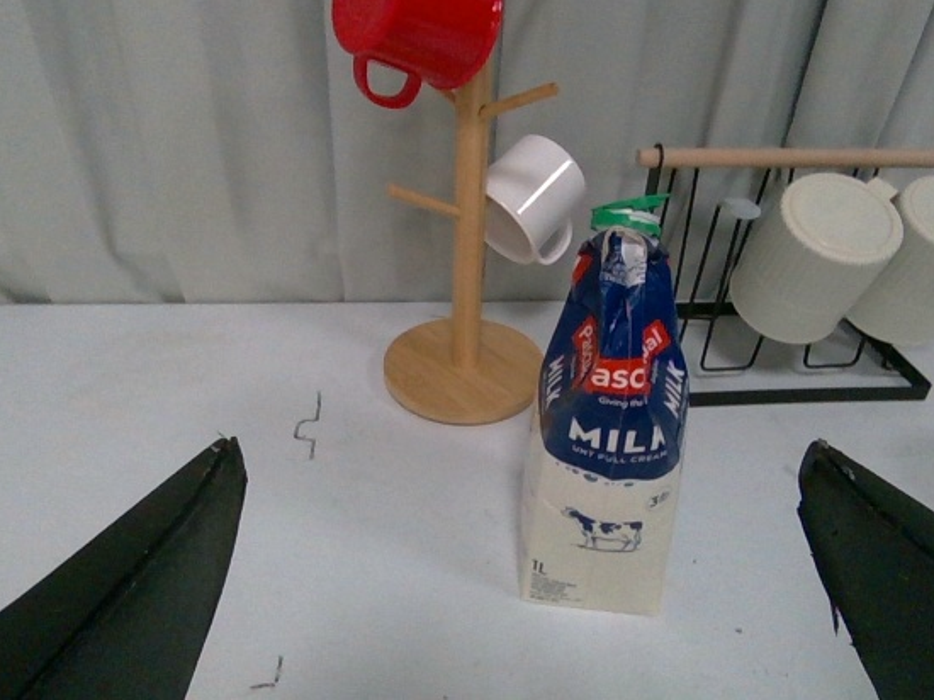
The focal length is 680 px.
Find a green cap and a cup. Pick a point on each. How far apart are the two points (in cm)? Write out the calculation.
Green cap: pixel (635, 214), depth ≈ 29.3 cm
Cup: pixel (416, 7), depth ≈ 34.4 cm
Offset in the image plane ≈ 14.8 cm
Depth offset = 34.4 − 29.3 = 5.1 cm
Total distance = √(offset in the image plane² + depth offset²) = √(14.8² + 5.1²) = 15.7 cm
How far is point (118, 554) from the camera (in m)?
0.074
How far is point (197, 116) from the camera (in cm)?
49.8
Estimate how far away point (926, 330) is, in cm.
47.6
